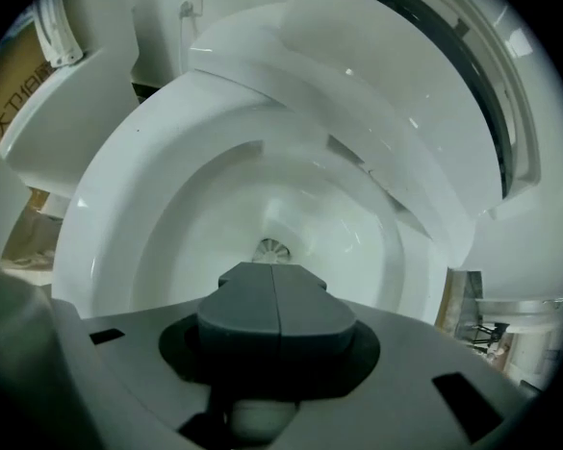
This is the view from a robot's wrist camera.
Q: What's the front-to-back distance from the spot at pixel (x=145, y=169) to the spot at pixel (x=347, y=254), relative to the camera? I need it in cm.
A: 17.6
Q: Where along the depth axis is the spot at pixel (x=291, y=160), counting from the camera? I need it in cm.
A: 18.9
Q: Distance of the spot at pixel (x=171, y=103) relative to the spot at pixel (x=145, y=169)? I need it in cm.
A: 5.7
